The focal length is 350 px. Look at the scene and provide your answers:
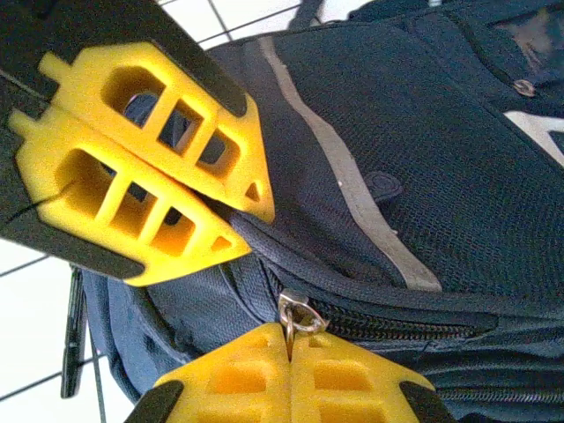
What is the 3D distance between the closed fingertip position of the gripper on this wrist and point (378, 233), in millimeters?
42

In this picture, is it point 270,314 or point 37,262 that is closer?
point 270,314

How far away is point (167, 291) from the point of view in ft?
0.398

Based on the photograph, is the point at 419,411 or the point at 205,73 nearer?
the point at 419,411

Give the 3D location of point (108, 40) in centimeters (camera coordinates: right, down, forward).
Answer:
(-3.2, -3.2, 6.3)

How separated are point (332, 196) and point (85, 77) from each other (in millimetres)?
77

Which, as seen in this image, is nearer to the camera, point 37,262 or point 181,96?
point 181,96

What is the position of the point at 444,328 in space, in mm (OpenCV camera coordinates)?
(42, 29, 89)

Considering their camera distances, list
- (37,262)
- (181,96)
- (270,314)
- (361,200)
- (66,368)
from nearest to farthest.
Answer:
(181,96) → (270,314) → (361,200) → (66,368) → (37,262)

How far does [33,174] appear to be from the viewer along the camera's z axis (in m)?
0.065

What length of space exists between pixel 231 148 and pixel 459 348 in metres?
0.084

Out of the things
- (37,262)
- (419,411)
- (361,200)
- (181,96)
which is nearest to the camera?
(419,411)

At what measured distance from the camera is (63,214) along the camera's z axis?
71mm

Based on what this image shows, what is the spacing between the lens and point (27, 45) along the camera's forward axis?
5.7 centimetres

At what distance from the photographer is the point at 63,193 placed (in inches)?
2.76

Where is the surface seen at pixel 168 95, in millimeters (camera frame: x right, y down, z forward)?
(-24, -25, 73)

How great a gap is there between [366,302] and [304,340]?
0.061 feet

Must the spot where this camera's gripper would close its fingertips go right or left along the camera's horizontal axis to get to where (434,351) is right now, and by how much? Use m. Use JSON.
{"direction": "right", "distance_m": 0.040}

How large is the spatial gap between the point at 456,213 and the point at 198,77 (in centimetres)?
9.4

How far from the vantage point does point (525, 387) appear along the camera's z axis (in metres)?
0.108

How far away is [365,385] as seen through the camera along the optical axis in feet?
0.226

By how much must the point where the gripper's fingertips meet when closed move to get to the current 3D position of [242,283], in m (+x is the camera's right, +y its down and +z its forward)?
(-0.013, -0.014, 0.009)

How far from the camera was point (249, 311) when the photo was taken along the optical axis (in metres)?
0.101

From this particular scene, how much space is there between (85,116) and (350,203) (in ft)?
0.259

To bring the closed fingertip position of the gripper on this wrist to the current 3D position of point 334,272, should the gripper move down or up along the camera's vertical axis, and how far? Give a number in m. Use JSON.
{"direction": "up", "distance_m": 0.020}

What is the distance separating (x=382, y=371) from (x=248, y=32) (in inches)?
16.37

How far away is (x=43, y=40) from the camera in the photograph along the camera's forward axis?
0.058m
